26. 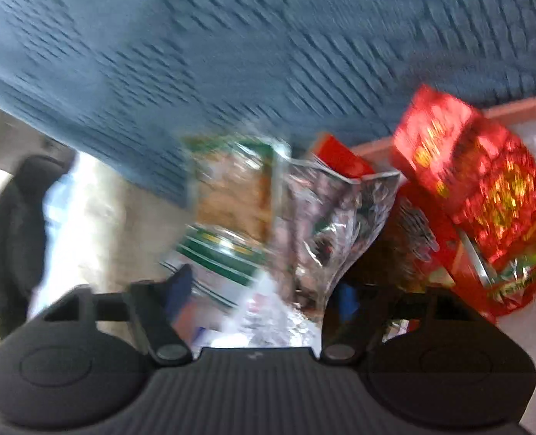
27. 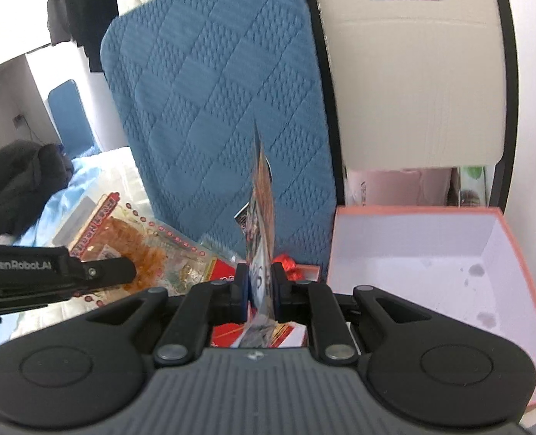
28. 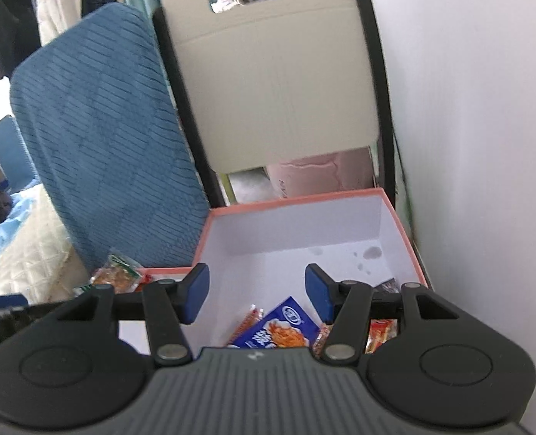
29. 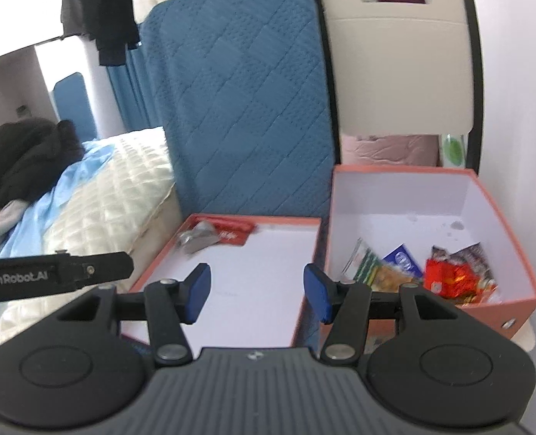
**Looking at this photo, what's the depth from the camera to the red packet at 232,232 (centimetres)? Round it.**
61

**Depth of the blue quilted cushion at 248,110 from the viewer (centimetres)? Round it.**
50

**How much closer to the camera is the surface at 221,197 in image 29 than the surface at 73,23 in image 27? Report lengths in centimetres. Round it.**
33

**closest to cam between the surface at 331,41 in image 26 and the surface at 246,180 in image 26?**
surface at 331,41 in image 26

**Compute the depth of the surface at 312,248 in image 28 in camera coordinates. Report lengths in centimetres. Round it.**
53

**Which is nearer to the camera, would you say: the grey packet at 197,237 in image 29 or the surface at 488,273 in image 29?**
surface at 488,273 in image 29

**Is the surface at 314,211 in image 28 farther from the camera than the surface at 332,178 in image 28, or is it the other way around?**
surface at 332,178 in image 28

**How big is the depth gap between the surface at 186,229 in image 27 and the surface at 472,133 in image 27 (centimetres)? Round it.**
20

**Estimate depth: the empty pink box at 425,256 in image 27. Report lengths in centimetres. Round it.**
47

